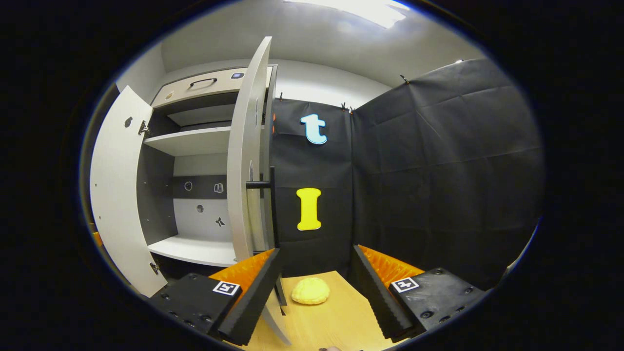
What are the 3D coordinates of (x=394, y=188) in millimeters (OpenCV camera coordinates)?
(473, 59, 819)

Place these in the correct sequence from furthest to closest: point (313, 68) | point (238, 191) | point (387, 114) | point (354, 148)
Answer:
point (313, 68) → point (354, 148) → point (387, 114) → point (238, 191)

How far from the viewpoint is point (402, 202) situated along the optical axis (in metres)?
0.76

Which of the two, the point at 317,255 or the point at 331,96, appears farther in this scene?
the point at 331,96

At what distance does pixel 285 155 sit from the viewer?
1.05 m

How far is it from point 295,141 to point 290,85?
750 mm

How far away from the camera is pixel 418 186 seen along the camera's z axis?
2.213 feet

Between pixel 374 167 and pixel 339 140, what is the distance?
0.37m

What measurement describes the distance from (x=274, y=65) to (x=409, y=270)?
2.358ft

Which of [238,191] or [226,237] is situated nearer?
[238,191]

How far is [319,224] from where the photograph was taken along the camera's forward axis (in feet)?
3.42

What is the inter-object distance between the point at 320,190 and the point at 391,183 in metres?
0.48

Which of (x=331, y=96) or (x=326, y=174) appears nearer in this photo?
(x=326, y=174)

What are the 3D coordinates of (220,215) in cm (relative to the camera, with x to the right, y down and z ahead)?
(-39.1, 17.4, 56.1)

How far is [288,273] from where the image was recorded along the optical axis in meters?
0.93

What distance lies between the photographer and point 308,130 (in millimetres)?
1115

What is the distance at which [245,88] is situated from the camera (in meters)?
0.15

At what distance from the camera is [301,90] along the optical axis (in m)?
1.26

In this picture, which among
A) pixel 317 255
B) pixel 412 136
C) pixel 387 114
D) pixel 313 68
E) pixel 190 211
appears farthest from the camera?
pixel 313 68

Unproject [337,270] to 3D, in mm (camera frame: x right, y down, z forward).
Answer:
(193, 808, 1012)

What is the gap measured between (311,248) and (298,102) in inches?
51.29

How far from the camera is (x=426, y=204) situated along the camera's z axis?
2.028 ft

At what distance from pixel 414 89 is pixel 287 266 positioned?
61.46 inches
